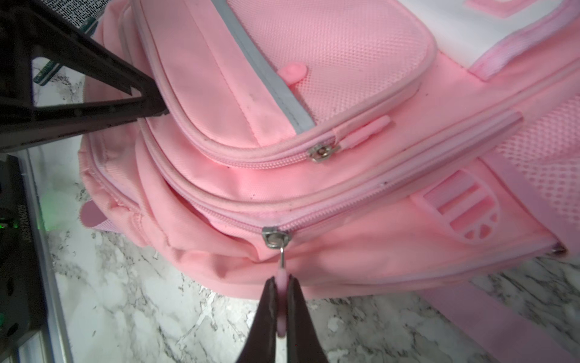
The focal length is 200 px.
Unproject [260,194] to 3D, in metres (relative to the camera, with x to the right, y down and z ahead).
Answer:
(-0.012, 0.008, 0.103)

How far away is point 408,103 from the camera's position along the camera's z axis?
10.6 cm

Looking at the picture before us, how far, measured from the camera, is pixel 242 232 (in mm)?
108

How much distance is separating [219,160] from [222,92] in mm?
40

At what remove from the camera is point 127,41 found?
0.520ft

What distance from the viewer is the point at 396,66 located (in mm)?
106

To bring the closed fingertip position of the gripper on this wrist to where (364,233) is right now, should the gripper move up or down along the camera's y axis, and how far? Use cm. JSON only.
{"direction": "up", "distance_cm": 2.3}

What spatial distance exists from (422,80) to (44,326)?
0.334 m

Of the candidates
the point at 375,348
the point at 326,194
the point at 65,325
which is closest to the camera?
the point at 326,194

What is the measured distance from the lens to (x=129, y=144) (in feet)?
0.436

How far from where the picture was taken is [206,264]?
116mm

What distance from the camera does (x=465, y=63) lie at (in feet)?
0.357

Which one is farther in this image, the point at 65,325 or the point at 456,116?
the point at 65,325

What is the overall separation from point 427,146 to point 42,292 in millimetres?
321

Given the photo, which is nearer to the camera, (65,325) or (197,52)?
(197,52)

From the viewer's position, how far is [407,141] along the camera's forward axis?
0.320 ft

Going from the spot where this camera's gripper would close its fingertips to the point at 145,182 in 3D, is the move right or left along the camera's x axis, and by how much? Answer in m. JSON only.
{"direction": "left", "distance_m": 0.084}

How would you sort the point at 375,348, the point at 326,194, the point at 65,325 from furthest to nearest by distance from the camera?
the point at 65,325, the point at 375,348, the point at 326,194

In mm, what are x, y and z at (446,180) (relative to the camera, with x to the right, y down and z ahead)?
(85, 1, 106)

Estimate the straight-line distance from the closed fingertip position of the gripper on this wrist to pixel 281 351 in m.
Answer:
0.072

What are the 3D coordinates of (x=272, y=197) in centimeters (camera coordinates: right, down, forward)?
(-0.5, 0.9, 10.1)

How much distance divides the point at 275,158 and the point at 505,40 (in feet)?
0.425

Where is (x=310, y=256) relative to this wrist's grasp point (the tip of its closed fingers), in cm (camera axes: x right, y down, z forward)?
(1.4, -1.2, 1.2)

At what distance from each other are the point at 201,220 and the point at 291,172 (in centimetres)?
5.9

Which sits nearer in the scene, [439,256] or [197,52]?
[439,256]

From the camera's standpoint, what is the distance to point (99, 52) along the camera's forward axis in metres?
0.103

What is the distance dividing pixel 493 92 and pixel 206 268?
177 mm
